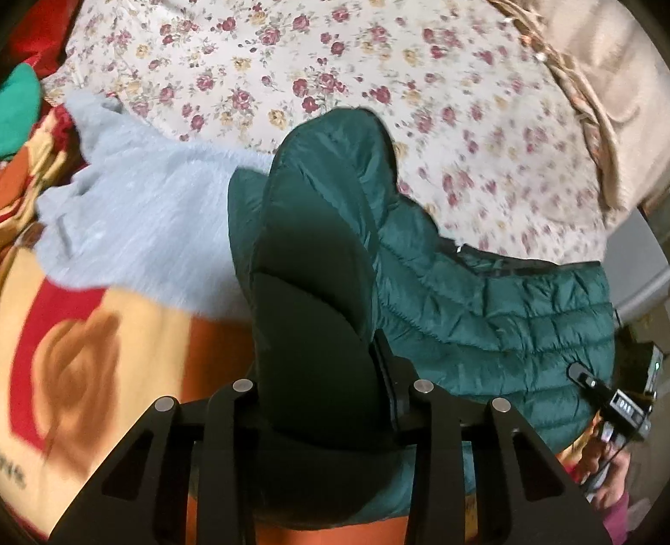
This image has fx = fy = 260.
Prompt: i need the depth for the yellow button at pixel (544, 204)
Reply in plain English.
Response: The camera can't see the yellow button from here.

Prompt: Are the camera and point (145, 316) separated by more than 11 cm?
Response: yes

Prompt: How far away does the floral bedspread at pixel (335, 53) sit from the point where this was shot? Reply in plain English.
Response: Roughly 26.8 cm.

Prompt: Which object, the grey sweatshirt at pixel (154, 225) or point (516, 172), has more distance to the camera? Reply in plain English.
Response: Point (516, 172).

